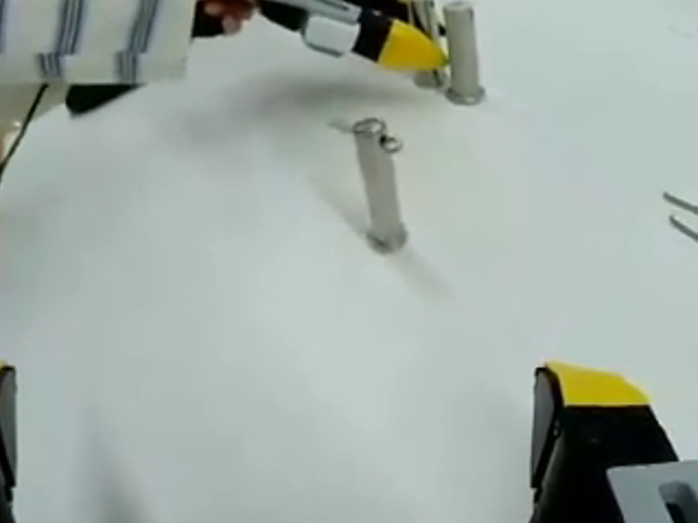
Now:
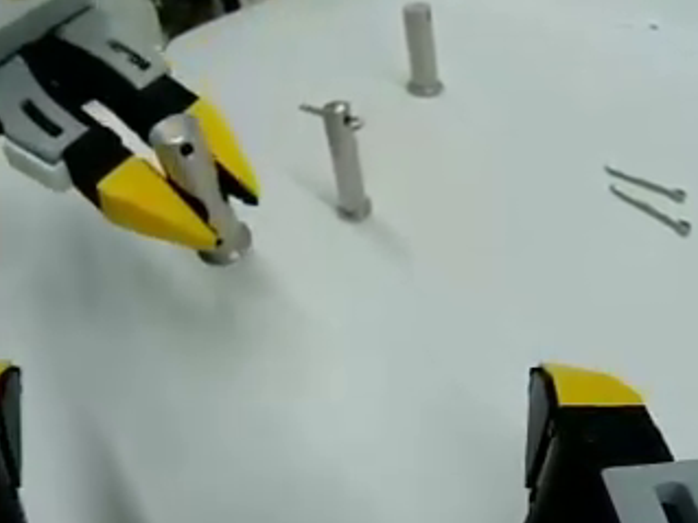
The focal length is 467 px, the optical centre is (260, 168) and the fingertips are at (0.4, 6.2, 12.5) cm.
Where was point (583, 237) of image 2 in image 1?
[639, 277]
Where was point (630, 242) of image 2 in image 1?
[687, 280]
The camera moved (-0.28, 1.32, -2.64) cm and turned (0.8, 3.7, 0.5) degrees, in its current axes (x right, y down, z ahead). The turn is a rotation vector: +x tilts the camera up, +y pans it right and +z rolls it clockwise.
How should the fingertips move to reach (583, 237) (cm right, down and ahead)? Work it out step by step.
Match in image 1: (639, 277)
Lens distortion: too large to triangulate
Depth ≈ 18.1 cm
Right of the camera ≈ 15.3 cm
Down from the camera ≈ 3.2 cm
From the fingertips = (right, down, depth) − fingertips = (15.3, 3.2, 18.1) − (0.4, 6.2, 12.5) = (14.9, -3.0, 5.6) cm
Between the fingers? no
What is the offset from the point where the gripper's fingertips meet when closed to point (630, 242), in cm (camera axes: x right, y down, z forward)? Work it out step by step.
Match in image 1: (687, 280)
Lens distortion: too large to triangulate
Depth ≈ 16.7 cm
Right of the camera ≈ 17.4 cm
Down from the camera ≈ 3.5 cm
From the fingertips = (right, down, depth) − fingertips = (17.4, 3.5, 16.7) − (0.4, 6.2, 12.5) = (17.0, -2.7, 4.2) cm
Between the fingers? no
